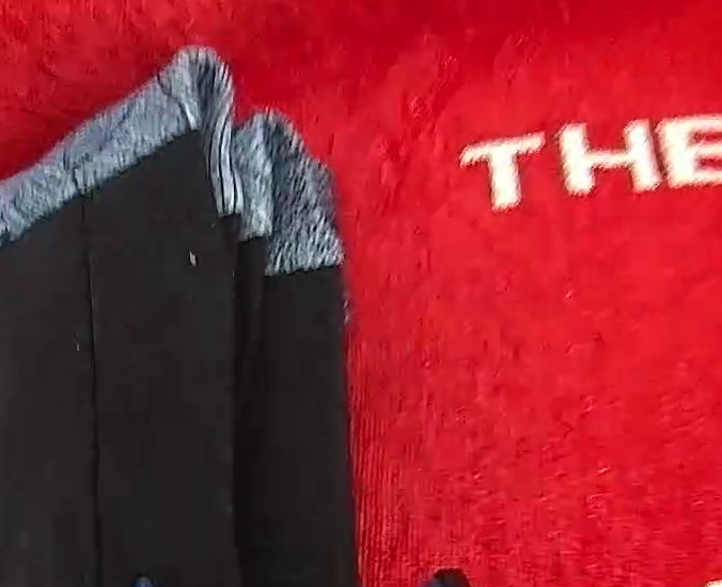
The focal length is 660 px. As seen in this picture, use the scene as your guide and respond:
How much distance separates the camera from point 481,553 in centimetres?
17.3

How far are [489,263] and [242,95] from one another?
110mm

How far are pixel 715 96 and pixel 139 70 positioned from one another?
0.201 m

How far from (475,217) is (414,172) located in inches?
1.06

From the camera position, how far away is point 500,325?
0.648 feet

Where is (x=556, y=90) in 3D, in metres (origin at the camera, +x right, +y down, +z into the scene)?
(0.069, -0.073, 0.217)

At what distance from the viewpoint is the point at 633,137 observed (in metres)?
0.203

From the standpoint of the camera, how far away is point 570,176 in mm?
206

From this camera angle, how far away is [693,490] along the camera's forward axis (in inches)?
6.32

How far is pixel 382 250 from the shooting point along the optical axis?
0.716 feet

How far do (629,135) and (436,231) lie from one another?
0.075 metres

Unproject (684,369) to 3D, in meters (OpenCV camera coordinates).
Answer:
(0.094, 0.018, 0.174)

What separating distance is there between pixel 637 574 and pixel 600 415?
46mm

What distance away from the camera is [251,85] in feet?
0.768

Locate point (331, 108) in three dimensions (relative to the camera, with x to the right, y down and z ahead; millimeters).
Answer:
(-10, -69, 239)

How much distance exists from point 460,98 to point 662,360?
111 millimetres

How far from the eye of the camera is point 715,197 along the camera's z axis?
18.8cm

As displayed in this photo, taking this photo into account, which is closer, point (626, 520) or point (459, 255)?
point (626, 520)

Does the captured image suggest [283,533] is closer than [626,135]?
Yes

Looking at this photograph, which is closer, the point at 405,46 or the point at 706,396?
the point at 706,396

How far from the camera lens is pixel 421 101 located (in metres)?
0.229
